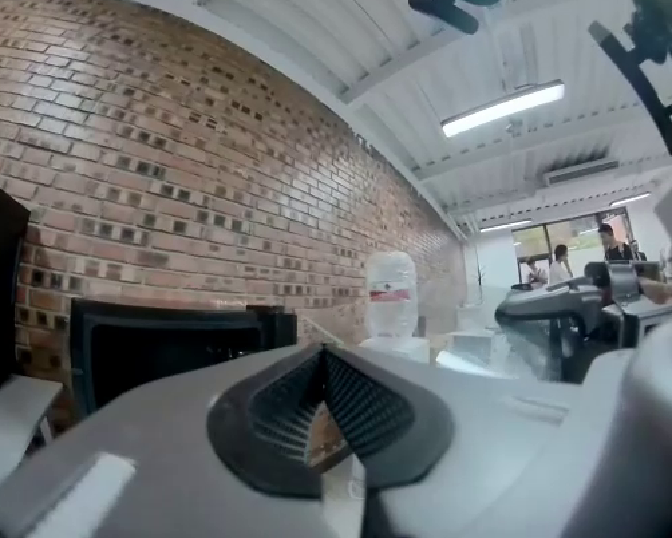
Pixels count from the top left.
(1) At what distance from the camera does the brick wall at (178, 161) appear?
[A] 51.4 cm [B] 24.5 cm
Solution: A
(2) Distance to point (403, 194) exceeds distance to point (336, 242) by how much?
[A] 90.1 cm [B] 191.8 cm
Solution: A
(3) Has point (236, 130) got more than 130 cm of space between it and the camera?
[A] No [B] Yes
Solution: A
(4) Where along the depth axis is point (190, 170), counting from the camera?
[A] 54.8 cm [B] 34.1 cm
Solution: A
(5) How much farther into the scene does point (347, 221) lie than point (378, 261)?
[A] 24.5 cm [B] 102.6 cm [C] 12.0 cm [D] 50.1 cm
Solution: A
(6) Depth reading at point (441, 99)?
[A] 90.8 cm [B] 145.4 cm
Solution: B
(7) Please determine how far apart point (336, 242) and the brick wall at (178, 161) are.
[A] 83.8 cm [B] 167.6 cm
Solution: A
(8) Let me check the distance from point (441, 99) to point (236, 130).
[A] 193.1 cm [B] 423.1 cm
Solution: A
